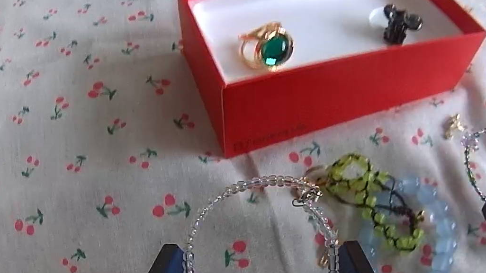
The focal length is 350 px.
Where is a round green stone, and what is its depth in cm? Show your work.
Position in the image: (275, 50)
Opposite edges: (261, 60), (289, 41)
Size in the image = sqrt((289 - 261)^2 + (60 - 41)^2) = 34 px
Actual size: about 1.7 cm
Distance from the camera = focal length * actual size / size in the image = 350 * 1.7 / 34 = 17.5 cm
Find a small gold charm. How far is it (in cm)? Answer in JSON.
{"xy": [454, 123], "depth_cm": 21.2}
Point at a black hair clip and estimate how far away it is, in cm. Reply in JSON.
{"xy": [401, 21], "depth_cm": 19.0}
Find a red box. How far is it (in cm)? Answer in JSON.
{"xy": [259, 110], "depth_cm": 16.4}
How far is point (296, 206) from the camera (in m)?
0.18
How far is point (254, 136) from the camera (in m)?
0.18
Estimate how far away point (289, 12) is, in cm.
20.5
